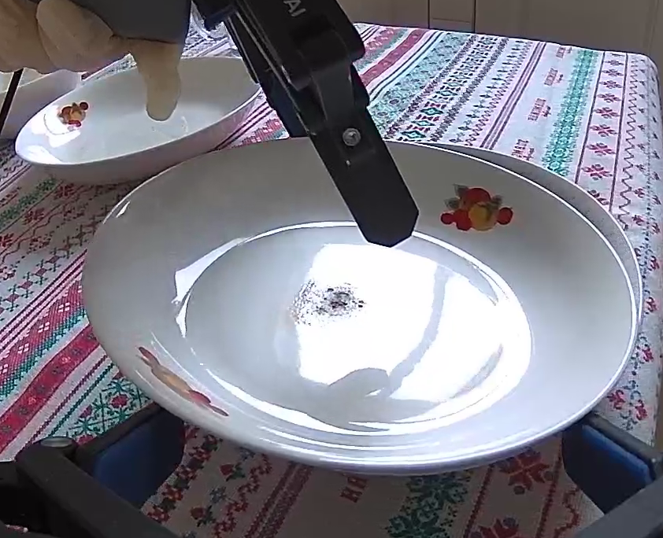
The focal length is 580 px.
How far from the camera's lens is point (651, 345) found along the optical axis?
0.690ft

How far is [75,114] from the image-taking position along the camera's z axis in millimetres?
418

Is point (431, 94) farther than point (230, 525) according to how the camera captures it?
Yes

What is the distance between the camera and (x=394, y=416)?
0.142 m

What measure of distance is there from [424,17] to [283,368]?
1001mm

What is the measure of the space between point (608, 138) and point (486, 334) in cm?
24.6

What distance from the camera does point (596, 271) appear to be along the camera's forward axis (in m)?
0.154

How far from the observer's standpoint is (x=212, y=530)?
0.170m

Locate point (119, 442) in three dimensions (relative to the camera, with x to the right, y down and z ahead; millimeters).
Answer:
(-41, 33, 104)

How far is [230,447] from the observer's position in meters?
0.195

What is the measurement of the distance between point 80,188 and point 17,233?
0.175 ft

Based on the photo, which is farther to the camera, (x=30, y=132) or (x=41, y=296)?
(x=30, y=132)

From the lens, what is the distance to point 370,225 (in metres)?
0.166

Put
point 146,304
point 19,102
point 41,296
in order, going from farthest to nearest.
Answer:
point 19,102
point 41,296
point 146,304

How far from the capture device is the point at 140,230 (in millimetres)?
170

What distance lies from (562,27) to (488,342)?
0.934m

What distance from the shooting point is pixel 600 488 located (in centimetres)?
10.4

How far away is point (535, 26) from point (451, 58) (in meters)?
0.572

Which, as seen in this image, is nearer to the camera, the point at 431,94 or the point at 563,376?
the point at 563,376

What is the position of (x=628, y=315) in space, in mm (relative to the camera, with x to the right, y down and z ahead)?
(73, 11, 132)

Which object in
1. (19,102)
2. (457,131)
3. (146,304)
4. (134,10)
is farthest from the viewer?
(19,102)

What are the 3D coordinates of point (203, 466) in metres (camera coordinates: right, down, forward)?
(-0.044, 0.067, 0.190)

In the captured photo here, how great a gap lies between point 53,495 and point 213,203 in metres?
0.131
